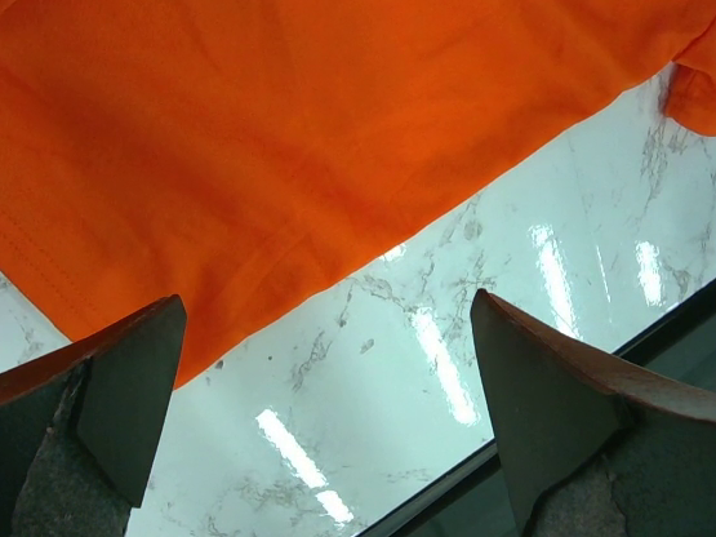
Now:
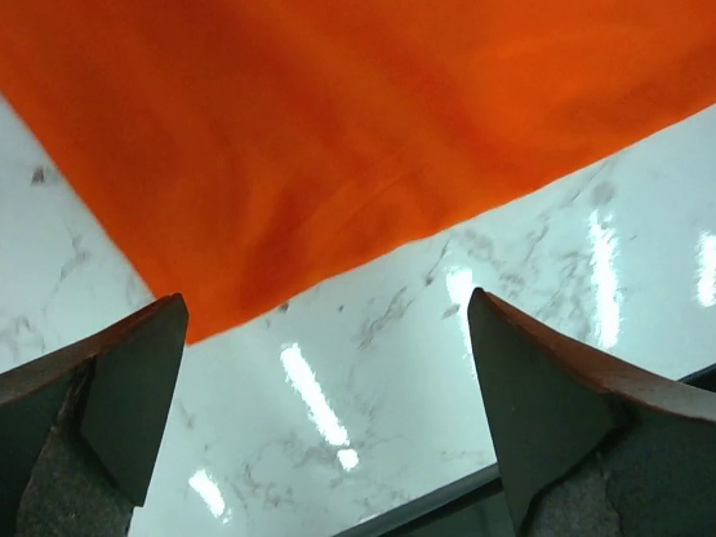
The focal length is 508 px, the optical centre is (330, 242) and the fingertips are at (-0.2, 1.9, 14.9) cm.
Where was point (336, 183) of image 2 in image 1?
[244, 255]
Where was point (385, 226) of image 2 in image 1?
[292, 283]
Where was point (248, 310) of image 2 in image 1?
[188, 371]
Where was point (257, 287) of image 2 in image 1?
[192, 350]
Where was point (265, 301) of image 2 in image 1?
[201, 361]
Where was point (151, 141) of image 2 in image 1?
[83, 243]
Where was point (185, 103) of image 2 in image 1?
[107, 209]
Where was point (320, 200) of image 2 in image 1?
[234, 270]
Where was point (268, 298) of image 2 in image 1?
[204, 358]
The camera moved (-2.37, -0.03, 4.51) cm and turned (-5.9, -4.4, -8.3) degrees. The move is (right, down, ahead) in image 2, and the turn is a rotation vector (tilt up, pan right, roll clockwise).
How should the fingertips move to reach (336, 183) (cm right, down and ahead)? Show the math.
Match in image 1: (244, 255)
Lens distortion: small
With the camera's turn undone = (244, 255) rotated by (5.9, 4.4, 8.3) degrees = (286, 193)
Shift in x = 286 − 336 = -50 px
Pixels from centre = 286 − 330 = -44 px
Depth = (focal length × move right − pixels from centre × move ahead) / shift = (508 × (-2.37) − (-44) × 4.51) / (-50) = (-1203.96 − (-198.44)) / (-50) = -1005.52 / (-50) = 20.1 cm
Right of the camera = (x − centre x) × depth / focal length = (336 − 330) × 20.1 / 508 = 0.2 cm
Down from the camera = (y − centre y) × depth / focal length = (183 − 242) × 20.1 / 508 = -2.3 cm
From the fingertips = (right, down, depth) − fingertips = (0.2, -2.3, 20.1) − (-0.2, 1.9, 14.9) = (0.4, -4.2, 5.2) cm
Is that point where the fingertips would close? no
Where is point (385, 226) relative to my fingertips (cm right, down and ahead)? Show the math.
Match in image 1: (292, 283)
Lens distortion: small
With the camera's turn undone = (292, 283) rotated by (5.9, 4.4, 8.3) degrees = (329, 228)
Shift in x = 329 − 385 = -56 px
Pixels from centre = 329 − 330 = -1 px
Depth = (focal length × move right − pixels from centre × move ahead) / shift = (508 × (-2.37) − (-1) × 4.51) / (-56) = (-1203.96 − (-4.51)) / (-56) = -1199.45 / (-56) = 21.4 cm
Right of the camera = (x − centre x) × depth / focal length = (385 − 330) × 21.4 / 508 = 2.3 cm
Down from the camera = (y − centre y) × depth / focal length = (226 − 242) × 21.4 / 508 = -0.7 cm
From the fingertips = (right, down, depth) − fingertips = (2.3, -0.7, 21.4) − (-0.2, 1.9, 14.9) = (2.5, -2.6, 6.5) cm
Is that point where the fingertips would close? no
